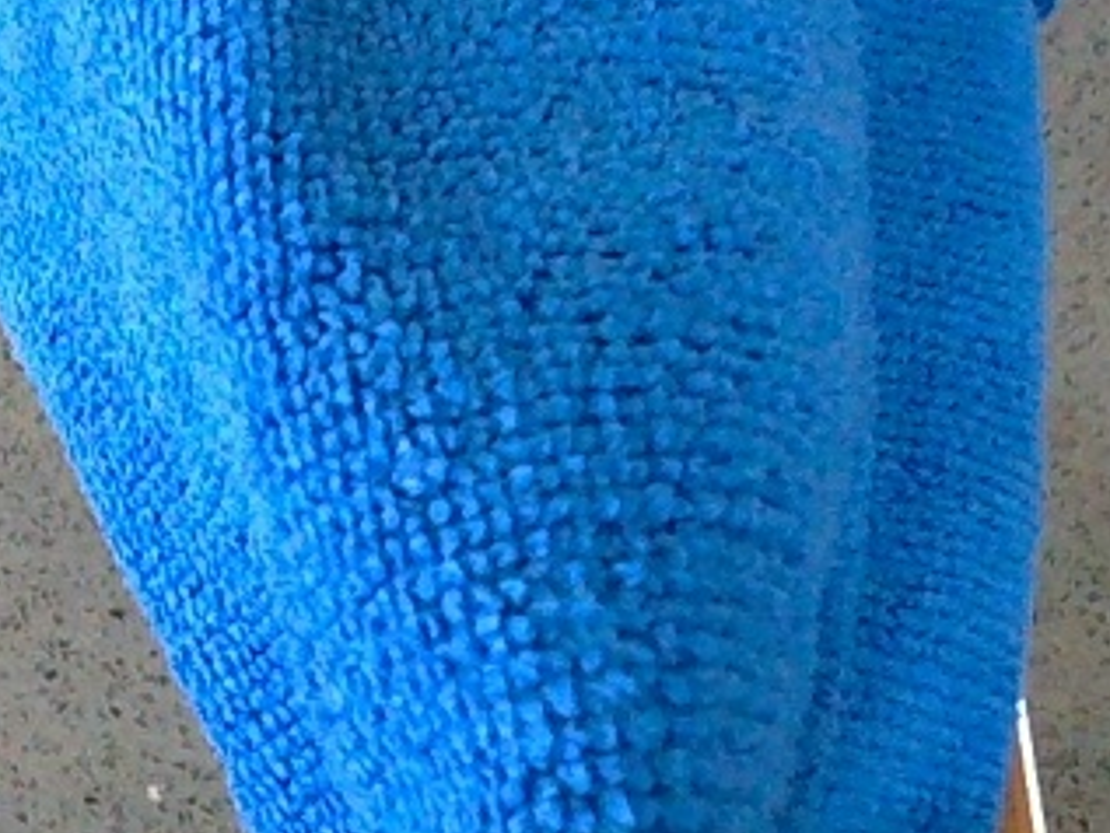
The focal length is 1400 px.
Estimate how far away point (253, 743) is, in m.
0.103
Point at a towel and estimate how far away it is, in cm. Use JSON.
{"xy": [491, 232], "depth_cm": 8.5}
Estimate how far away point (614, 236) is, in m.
0.085
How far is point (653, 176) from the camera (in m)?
0.089
